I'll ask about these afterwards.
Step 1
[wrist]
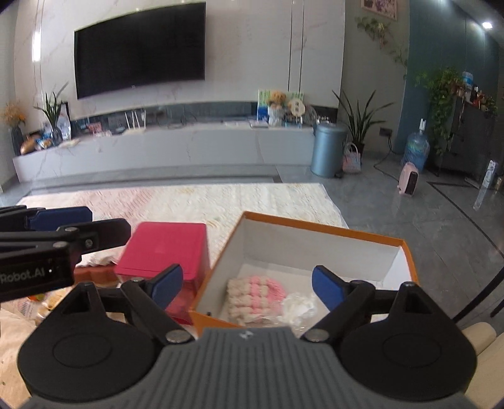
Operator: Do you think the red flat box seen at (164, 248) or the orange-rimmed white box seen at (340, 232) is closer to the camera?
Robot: the red flat box
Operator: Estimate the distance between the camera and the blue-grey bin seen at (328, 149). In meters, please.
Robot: 1.63 m
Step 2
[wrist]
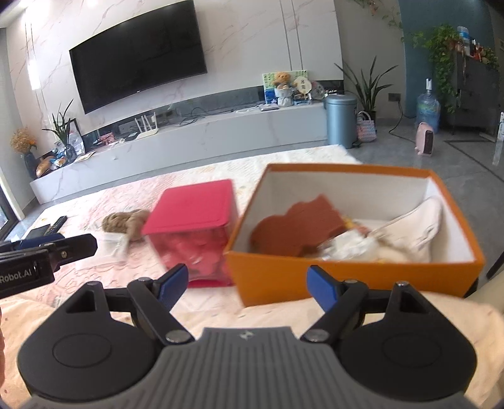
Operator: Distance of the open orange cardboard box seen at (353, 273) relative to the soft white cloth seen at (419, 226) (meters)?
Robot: 0.19 m
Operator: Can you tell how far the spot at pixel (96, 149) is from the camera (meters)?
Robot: 1.86 m
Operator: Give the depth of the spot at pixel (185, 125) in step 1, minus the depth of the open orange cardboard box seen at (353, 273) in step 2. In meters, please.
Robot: 1.59 m
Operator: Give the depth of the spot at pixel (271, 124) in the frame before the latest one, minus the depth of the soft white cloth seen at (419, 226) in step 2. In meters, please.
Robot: 1.53 m
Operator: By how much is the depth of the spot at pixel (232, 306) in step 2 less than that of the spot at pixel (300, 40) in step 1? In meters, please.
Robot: 1.23 m
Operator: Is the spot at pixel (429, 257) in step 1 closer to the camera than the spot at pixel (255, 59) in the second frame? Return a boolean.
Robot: true
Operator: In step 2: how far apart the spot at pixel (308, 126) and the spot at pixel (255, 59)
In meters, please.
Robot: 0.71 m
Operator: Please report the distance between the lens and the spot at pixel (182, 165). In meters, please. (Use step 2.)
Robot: 1.87 m
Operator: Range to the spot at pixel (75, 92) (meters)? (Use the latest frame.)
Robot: 1.56 m
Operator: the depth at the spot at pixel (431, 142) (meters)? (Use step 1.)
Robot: 1.94 m
